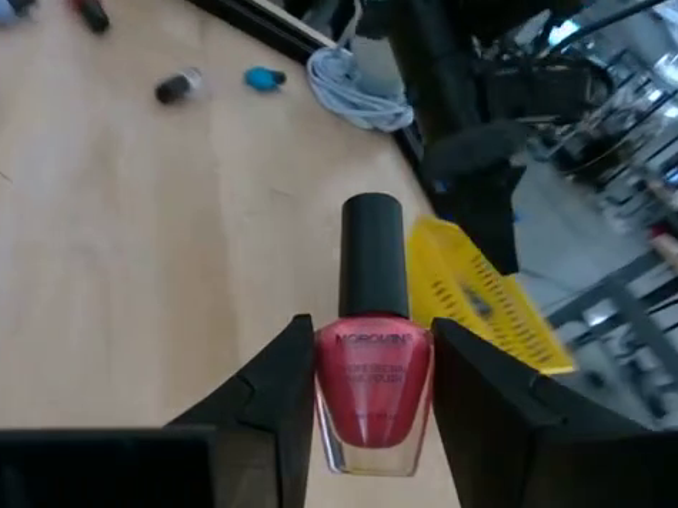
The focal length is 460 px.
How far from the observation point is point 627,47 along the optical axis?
16.322 ft

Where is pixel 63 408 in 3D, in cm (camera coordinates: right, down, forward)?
(-11.3, 6.3, 18.4)

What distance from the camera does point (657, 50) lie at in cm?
483.7

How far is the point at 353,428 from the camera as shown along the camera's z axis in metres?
0.088

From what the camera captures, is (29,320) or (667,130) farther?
(667,130)

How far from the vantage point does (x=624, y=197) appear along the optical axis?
5.366m

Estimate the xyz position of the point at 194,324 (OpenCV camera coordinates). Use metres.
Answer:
(-0.079, 0.039, 0.252)

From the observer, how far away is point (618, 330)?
2686mm

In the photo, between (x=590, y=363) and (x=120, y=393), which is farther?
(x=590, y=363)

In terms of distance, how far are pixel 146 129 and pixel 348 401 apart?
309 mm

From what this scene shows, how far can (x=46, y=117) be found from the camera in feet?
0.925

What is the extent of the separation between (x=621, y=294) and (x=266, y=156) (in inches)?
96.53

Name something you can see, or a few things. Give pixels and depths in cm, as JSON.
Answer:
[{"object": "red nail polish bottle", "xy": [373, 385], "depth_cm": 8.9}]

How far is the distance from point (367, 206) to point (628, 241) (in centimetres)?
630.5

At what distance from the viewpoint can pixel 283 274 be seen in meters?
0.325

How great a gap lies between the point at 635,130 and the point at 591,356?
3446 mm

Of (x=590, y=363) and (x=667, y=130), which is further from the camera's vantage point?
(x=667, y=130)

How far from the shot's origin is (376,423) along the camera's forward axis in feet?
0.288
